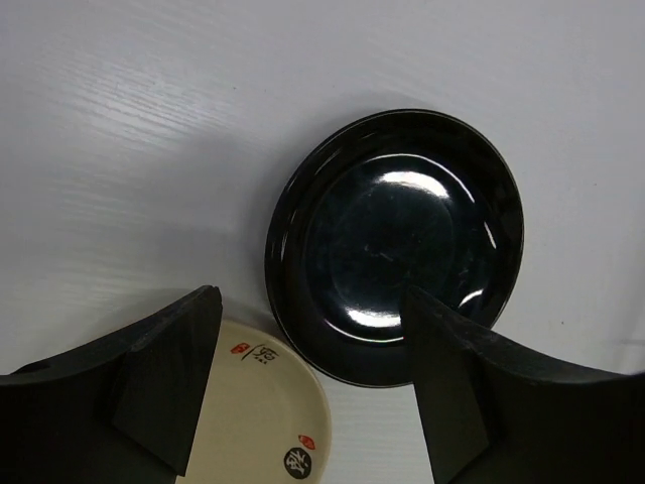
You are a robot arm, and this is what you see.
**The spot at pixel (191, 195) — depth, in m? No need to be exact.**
0.18 m.

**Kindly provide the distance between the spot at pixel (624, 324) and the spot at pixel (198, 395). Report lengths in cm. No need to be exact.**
32 cm.

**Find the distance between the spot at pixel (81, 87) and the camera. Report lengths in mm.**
160 mm.

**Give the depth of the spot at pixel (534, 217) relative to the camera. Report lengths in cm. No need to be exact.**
25 cm.

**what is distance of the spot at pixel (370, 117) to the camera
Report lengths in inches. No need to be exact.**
7 in.

